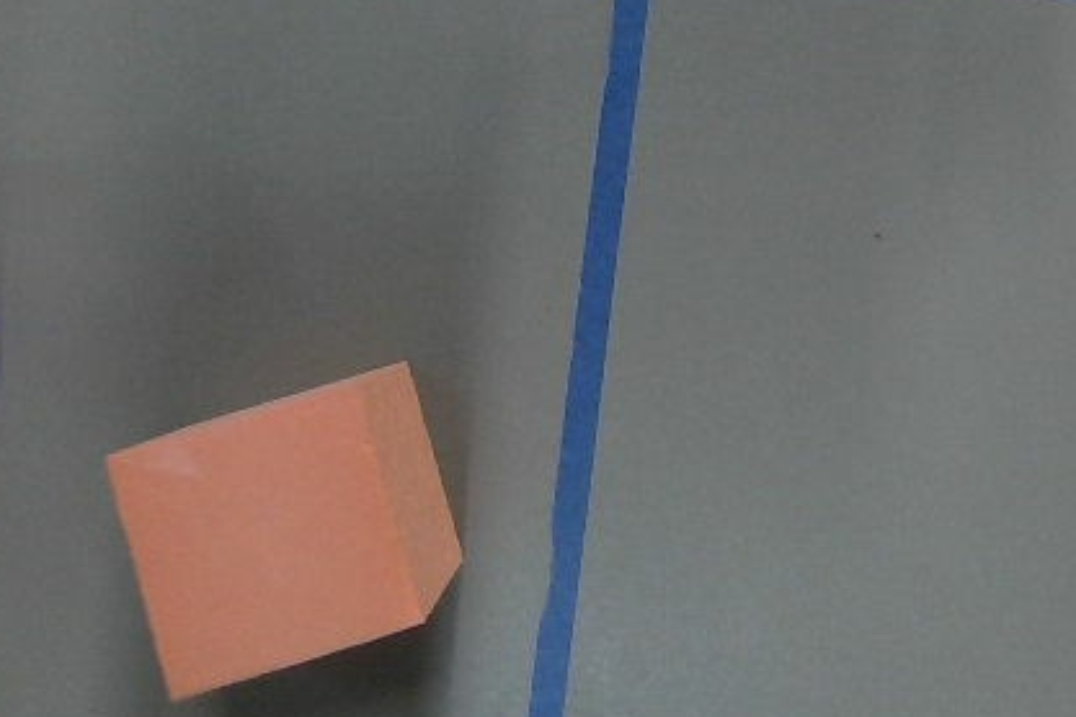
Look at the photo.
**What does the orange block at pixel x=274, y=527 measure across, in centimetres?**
7.9 cm.

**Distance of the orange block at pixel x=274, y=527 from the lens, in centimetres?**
27.8 cm.

